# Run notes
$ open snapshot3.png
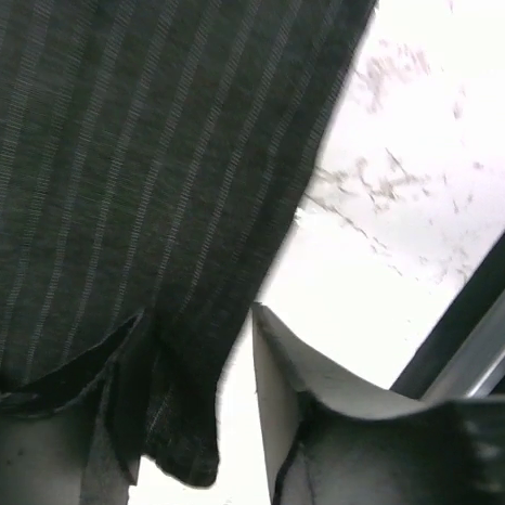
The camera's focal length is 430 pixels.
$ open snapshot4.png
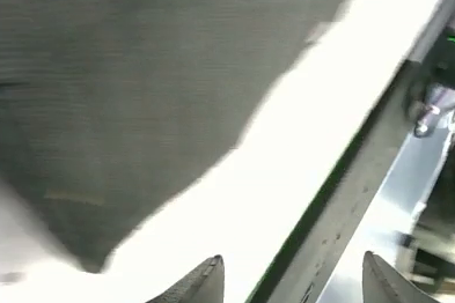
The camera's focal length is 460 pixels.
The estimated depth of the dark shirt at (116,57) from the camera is 13.2 centimetres.
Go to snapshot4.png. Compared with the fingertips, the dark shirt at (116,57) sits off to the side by 5.1 centimetres to the left.
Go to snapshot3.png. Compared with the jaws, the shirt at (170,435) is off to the left.
